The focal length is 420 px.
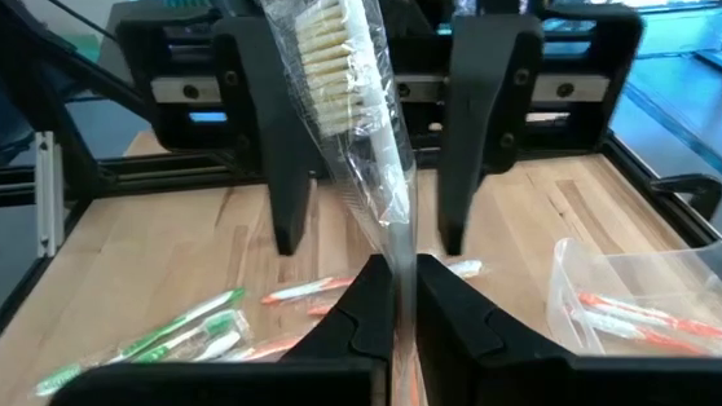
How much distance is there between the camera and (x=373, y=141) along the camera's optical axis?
3.76 inches

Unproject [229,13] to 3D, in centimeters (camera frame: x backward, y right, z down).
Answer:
(-14.5, -4.6, -6.6)

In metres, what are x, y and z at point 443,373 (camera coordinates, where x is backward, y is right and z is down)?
(-0.072, 0.014, 0.029)

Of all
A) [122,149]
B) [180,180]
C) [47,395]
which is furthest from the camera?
[122,149]

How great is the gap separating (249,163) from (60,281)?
1.419 feet

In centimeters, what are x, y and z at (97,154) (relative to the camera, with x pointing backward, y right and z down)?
(-65.3, -41.2, -7.6)

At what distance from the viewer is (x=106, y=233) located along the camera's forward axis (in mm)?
528

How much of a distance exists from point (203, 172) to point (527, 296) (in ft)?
1.477

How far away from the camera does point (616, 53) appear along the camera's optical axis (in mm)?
145

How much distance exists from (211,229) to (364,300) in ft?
1.589

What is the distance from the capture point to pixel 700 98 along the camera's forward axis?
2.632 meters

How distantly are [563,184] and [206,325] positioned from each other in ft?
1.524

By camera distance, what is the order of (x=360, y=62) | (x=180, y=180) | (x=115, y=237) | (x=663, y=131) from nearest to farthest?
(x=360, y=62)
(x=115, y=237)
(x=180, y=180)
(x=663, y=131)

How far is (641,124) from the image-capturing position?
7.983ft

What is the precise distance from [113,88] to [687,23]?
447.1 cm

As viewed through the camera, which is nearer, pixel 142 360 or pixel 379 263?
pixel 379 263

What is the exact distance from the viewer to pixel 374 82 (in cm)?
9.2

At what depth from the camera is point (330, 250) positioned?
483mm

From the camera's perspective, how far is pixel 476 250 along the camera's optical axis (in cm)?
47.0

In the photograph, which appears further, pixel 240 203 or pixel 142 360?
pixel 240 203

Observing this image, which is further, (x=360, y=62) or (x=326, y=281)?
(x=326, y=281)

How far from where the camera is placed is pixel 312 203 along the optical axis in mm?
551

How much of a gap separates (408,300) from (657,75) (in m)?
3.670
